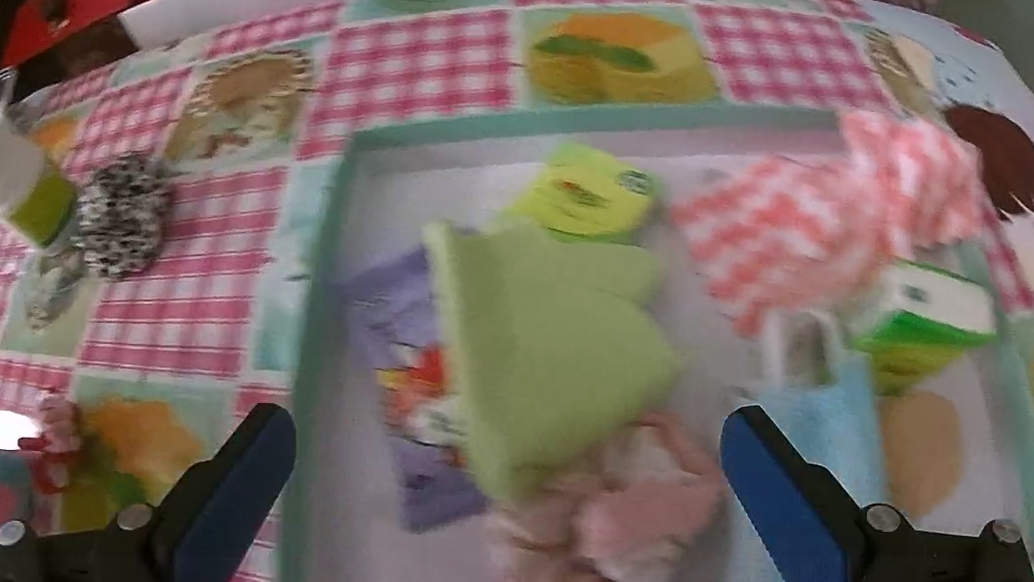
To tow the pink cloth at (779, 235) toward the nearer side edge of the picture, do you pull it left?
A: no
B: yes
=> A: no
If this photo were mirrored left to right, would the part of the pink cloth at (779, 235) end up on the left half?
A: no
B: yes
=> B: yes
